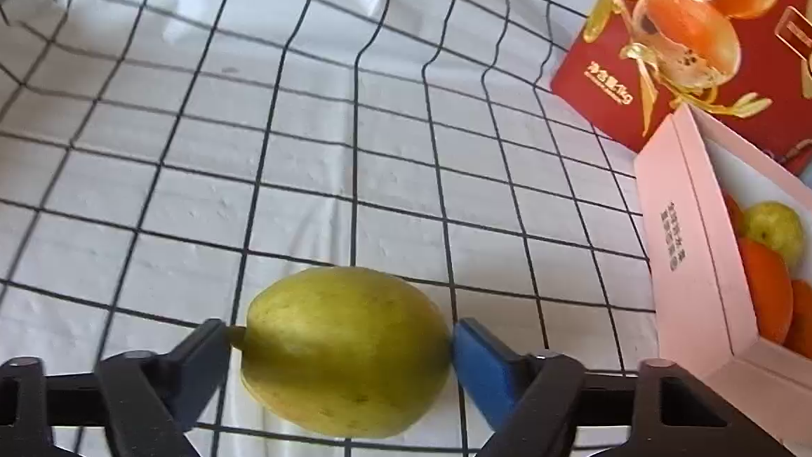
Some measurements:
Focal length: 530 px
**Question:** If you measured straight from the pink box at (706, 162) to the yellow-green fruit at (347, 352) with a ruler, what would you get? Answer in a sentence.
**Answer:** The direct distance between the pink box at (706, 162) and the yellow-green fruit at (347, 352) works out to 254 mm.

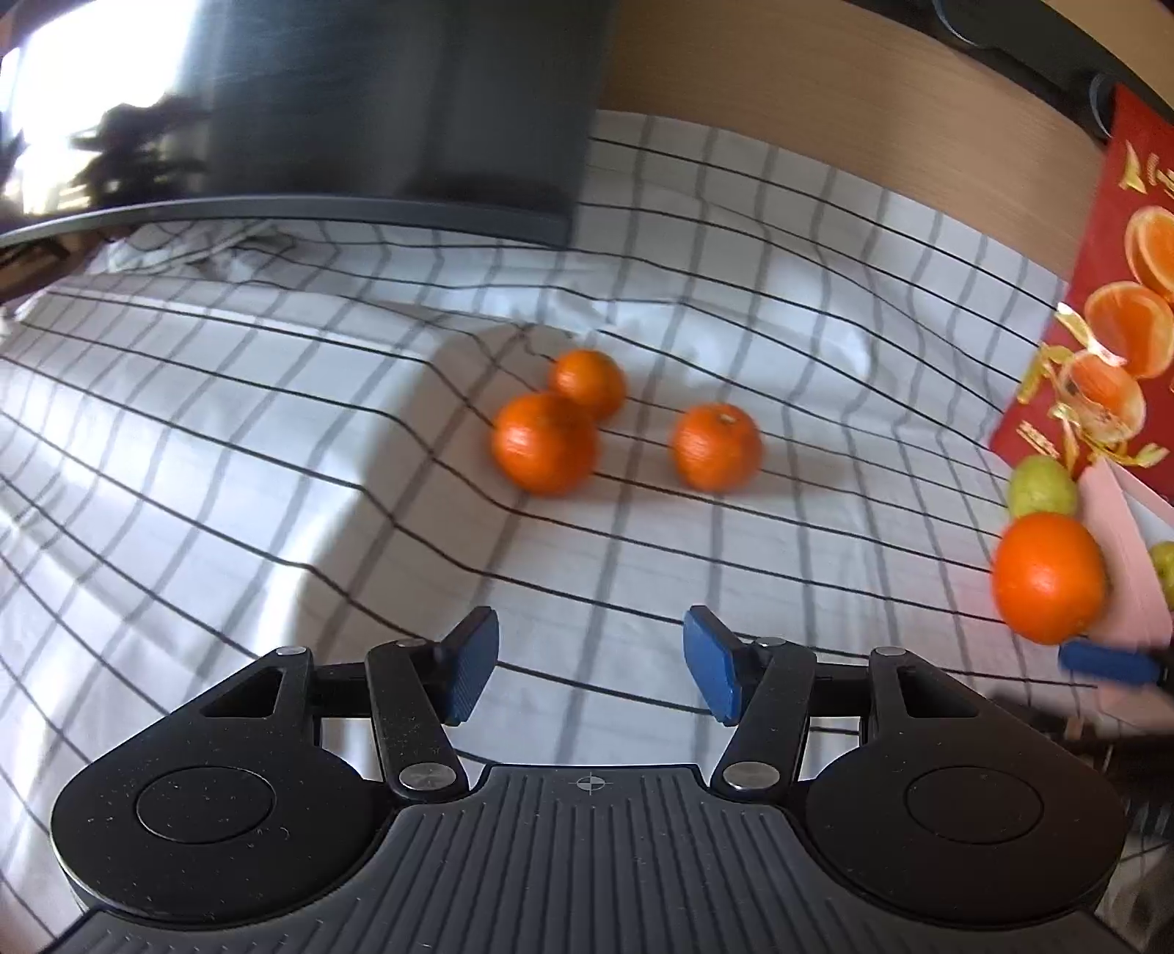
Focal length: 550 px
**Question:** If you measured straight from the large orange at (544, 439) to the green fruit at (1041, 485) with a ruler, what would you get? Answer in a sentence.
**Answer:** The direct distance between the large orange at (544, 439) and the green fruit at (1041, 485) works out to 317 mm.

